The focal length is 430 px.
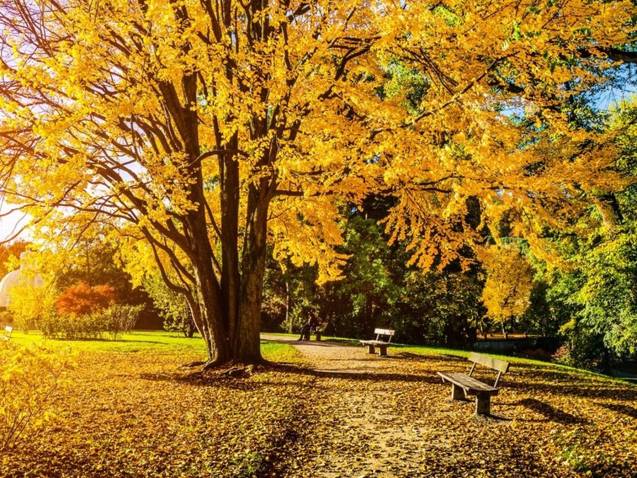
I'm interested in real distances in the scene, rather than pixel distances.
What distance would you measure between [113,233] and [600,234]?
17.9m

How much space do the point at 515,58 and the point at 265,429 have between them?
7.16m

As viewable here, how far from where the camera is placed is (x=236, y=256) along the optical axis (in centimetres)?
1113

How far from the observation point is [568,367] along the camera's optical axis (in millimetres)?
13820

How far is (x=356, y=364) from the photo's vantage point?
12.1 meters

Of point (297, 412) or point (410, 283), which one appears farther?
point (410, 283)

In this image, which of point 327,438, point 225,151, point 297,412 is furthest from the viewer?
point 225,151

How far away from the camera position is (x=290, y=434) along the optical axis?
5754 mm

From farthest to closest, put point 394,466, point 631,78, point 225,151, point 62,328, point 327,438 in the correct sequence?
point 62,328 → point 631,78 → point 225,151 → point 327,438 → point 394,466

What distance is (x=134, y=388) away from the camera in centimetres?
887

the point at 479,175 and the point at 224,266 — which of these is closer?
the point at 479,175

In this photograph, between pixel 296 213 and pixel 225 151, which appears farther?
pixel 296 213

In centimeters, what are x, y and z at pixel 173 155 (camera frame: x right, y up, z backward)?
(-309, 178, -922)

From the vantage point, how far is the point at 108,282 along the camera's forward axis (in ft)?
124

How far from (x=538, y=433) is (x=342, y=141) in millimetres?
6931

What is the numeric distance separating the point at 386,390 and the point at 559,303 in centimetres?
2271

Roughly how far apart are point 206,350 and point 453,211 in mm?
12721

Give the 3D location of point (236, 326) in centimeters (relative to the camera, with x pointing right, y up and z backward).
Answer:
(-203, -217, -1073)

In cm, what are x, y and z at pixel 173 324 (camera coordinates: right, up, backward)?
(-834, -489, -2486)

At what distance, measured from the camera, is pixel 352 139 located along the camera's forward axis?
1012 cm

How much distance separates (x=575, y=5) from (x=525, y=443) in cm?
591

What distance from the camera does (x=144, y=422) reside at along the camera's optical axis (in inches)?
252

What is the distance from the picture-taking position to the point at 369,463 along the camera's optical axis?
4.78m
